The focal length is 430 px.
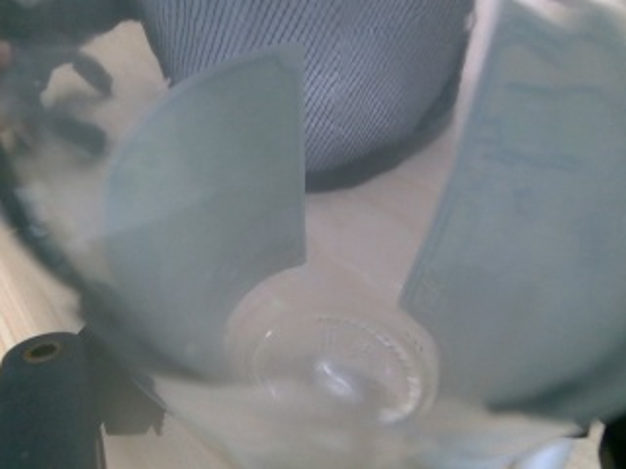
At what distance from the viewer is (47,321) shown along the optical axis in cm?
20.4

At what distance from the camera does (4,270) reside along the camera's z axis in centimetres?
23.0

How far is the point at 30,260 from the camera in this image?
0.232m

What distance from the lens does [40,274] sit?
22.5 cm

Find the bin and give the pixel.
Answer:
(364, 88)

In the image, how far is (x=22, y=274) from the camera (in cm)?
22.6

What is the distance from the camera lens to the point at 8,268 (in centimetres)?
23.0
